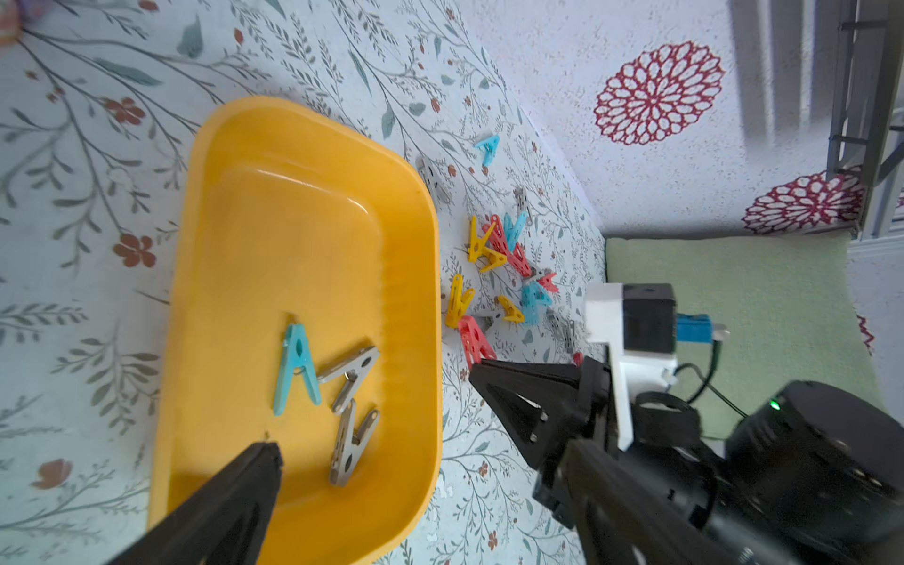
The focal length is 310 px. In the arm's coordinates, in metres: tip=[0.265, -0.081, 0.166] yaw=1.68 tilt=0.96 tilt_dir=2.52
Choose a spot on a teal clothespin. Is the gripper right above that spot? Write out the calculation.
Teal clothespin: pixel (296, 351)
Spot straight below the gripper: (265, 399)
Gap right in the picture ≈ 0.016 m
Gap up in the picture ≈ 0.028 m
Picture right, in the arm's axes = (cos(yaw), sin(yaw)) = (cos(1.68), sin(1.68)) = (-0.109, 0.994)
Picture up, in the arm's axes = (-sin(yaw), cos(yaw)) = (-0.994, -0.109)
Move = gap right × picture right + gap up × picture up = 0.016 × (-0.109, 0.994) + 0.028 × (-0.994, -0.109) = (-0.030, 0.013) m
Target = tip + move = (0.265, -0.081) + (-0.030, 0.013) = (0.235, -0.068) m
Distance to move = √((-0.030)² + 0.013²) = 0.033 m
Lined up (within 0.02 m)? 0.033 ≥ 0.02, so no
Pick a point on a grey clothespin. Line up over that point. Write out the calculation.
Grey clothespin: pixel (353, 440)
Spot straight below the gripper: (265, 399)
Gap right in the picture ≈ 0.065 m
Gap up in the picture ≈ -0.034 m
Picture right, in the arm's axes = (cos(yaw), sin(yaw)) = (cos(1.68), sin(1.68)) = (-0.109, 0.994)
Picture up, in the arm's axes = (-sin(yaw), cos(yaw)) = (-0.994, -0.109)
Move = gap right × picture right + gap up × picture up = 0.065 × (-0.109, 0.994) + (-0.034) × (-0.994, -0.109) = (0.027, 0.068) m
Target = tip + move = (0.265, -0.081) + (0.027, 0.068) = (0.292, -0.013) m
Distance to move = √(0.027² + 0.068²) = 0.073 m
Lined up before moving (within 0.02 m)? 0.073 ≥ 0.02, so no
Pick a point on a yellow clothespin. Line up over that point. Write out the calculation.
Yellow clothespin: pixel (459, 302)
Spot straight below the gripper: (265, 399)
Gap right in the picture ≈ 0.192 m
Gap up in the picture ≈ 0.074 m
Picture right, in the arm's axes = (cos(yaw), sin(yaw)) = (cos(1.68), sin(1.68)) = (-0.109, 0.994)
Picture up, in the arm's axes = (-sin(yaw), cos(yaw)) = (-0.994, -0.109)
Move = gap right × picture right + gap up × picture up = 0.192 × (-0.109, 0.994) + 0.074 × (-0.994, -0.109) = (-0.094, 0.183) m
Target = tip + move = (0.265, -0.081) + (-0.094, 0.183) = (0.171, 0.102) m
Distance to move = √((-0.094)² + 0.183²) = 0.206 m
Lined up before moving (within 0.02 m)? 0.206 ≥ 0.02, so no
